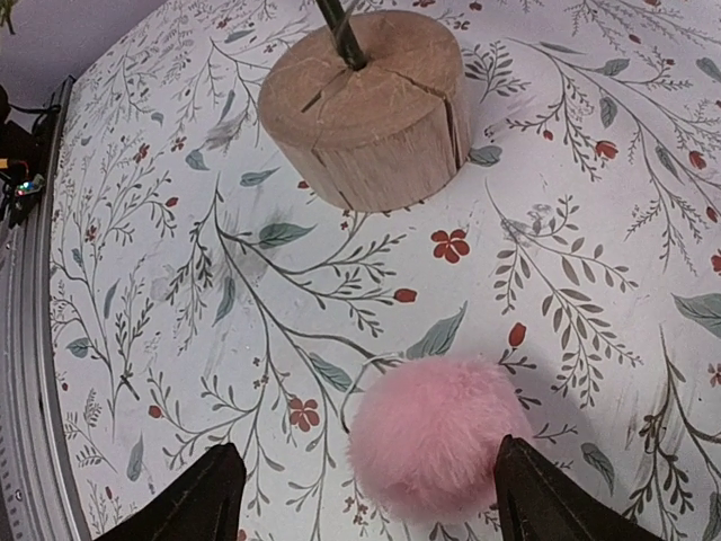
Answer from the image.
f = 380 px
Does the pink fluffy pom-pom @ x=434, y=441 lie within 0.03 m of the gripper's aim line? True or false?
true
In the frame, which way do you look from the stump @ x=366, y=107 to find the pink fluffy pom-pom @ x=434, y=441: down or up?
down
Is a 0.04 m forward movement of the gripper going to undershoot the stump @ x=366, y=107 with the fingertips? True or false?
true
